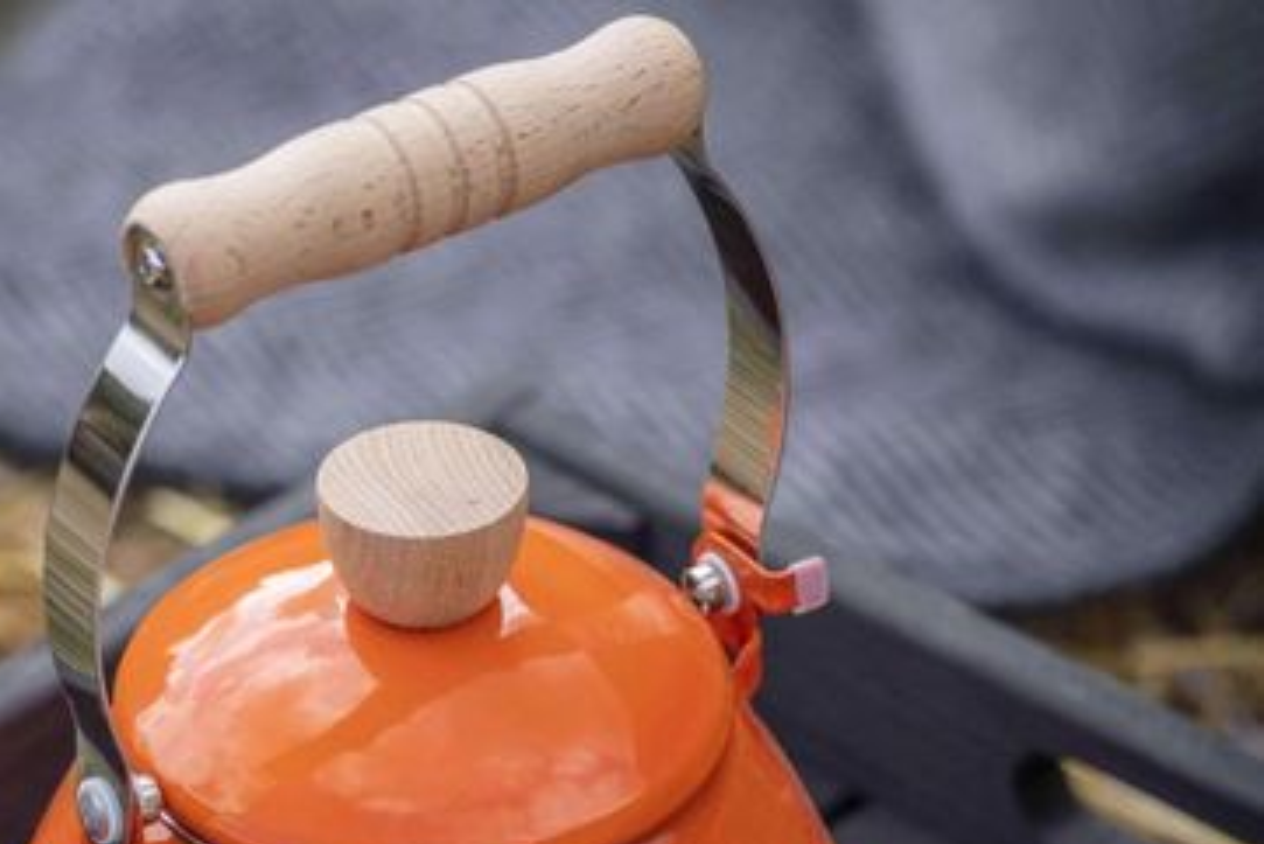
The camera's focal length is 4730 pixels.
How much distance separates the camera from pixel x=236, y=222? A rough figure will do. 76 centimetres
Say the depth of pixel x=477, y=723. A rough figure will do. 81 centimetres
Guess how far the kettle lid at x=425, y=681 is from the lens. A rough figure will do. 82 centimetres
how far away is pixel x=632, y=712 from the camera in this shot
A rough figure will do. 82 centimetres
